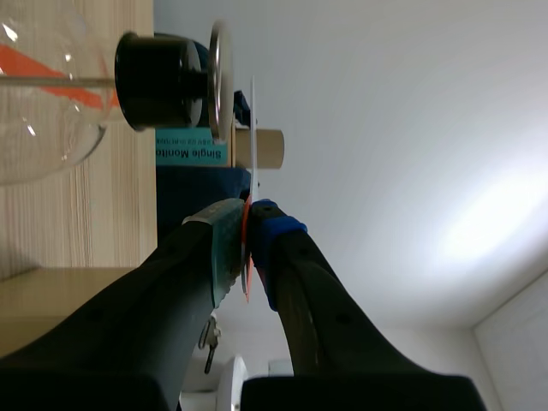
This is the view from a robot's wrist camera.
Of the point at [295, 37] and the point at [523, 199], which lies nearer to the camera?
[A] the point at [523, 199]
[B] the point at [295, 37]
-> [B]
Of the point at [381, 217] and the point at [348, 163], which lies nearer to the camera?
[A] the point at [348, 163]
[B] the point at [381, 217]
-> [A]
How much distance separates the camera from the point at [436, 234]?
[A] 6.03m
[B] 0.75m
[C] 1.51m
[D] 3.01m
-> [C]
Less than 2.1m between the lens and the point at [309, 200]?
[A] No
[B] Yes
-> [B]
